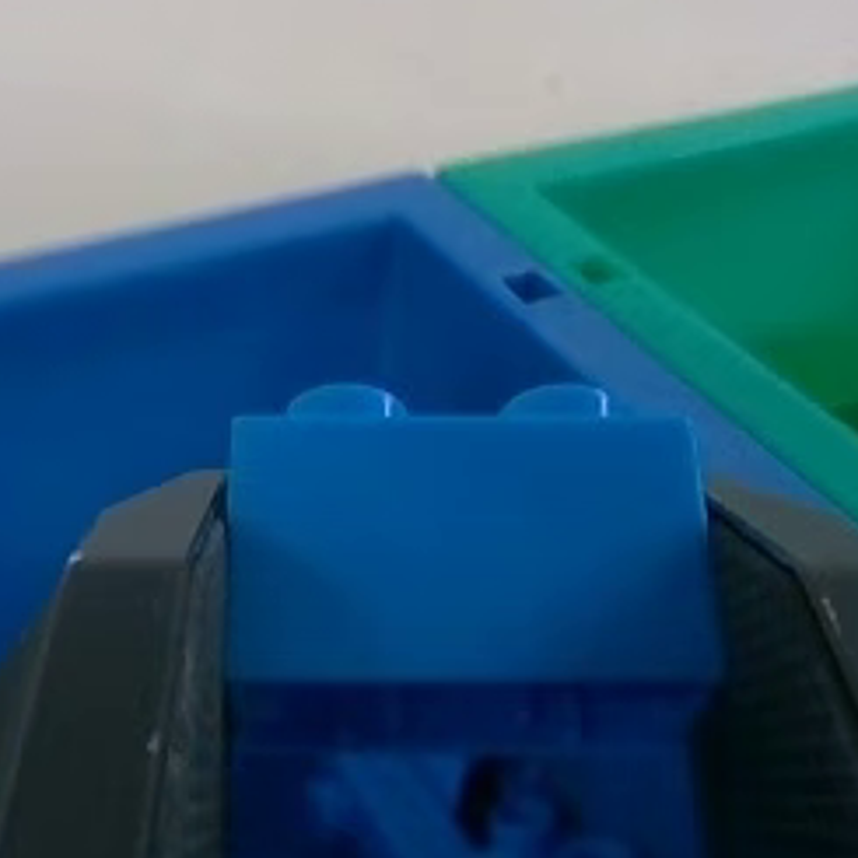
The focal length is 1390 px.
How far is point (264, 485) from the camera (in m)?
0.09
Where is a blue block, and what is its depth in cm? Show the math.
Pixel: (464, 548)
Edges: (232, 549), (705, 549)
Apparent size = 705 - 232 = 473 px
Actual size: about 3.1 cm
Distance = focal length * actual size / apparent size = 1390 * 3.1 / 473 = 9.1 cm
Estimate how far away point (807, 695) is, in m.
0.07
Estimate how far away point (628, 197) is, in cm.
20.2
